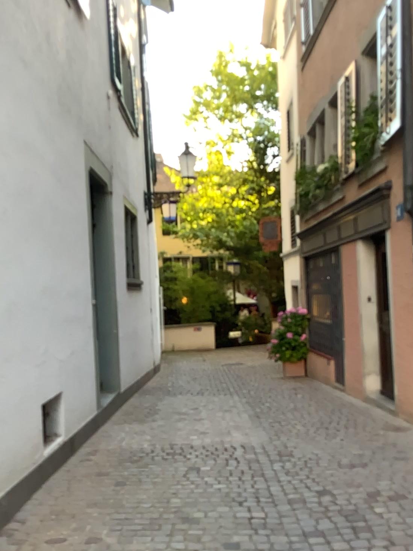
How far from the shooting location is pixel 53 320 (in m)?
4.84

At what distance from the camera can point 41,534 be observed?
330 cm

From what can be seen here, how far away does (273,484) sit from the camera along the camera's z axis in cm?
416

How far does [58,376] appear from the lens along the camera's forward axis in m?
4.92

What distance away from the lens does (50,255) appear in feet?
16.0

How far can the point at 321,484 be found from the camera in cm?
414

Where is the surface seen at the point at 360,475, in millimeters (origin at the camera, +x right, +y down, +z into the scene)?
(1121, 1455, 4275)

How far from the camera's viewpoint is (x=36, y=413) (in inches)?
169

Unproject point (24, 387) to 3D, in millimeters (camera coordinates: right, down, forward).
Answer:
(-1238, 768, 4058)

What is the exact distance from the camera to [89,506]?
371cm

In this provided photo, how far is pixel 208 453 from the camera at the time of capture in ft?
16.2

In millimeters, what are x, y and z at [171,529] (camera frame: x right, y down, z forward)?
(-199, 1439, 3342)
